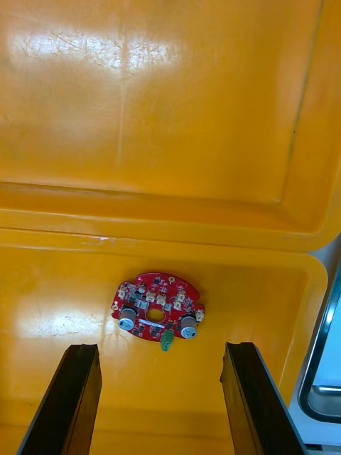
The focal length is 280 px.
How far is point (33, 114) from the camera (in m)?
0.239
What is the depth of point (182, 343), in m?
0.305
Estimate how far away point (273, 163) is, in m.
0.251
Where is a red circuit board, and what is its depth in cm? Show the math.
Location: (175, 299)
Edges: (111, 307), (203, 307)
Span in the image = 203 - 111 = 92 px
Real span: about 9.3 cm
Distance = focal length * real span / span in the image = 280 * 9.3 / 92 = 28.3 cm
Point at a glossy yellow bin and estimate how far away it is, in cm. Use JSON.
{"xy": [47, 294], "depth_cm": 28.7}
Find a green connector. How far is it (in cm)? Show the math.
Location: (167, 338)
Edges: (162, 350), (170, 330)
Span in the image = sqrt((170 - 162)^2 + (350 - 330)^2) = 22 px
Real span: about 2.1 cm
Distance = focal length * real span / span in the image = 280 * 2.1 / 22 = 26.7 cm
